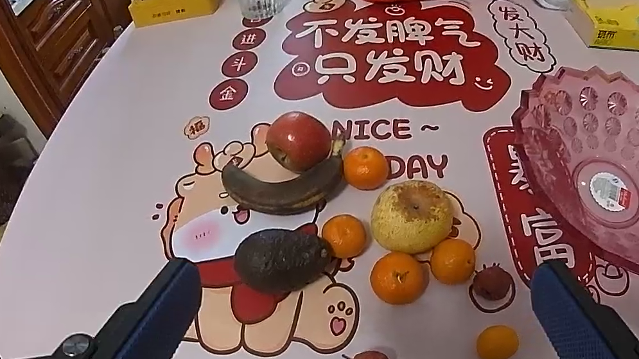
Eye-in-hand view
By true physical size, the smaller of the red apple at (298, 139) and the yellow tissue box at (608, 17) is the red apple.
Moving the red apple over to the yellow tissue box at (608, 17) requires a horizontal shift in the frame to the right.
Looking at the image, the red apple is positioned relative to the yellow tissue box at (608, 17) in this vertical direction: down.
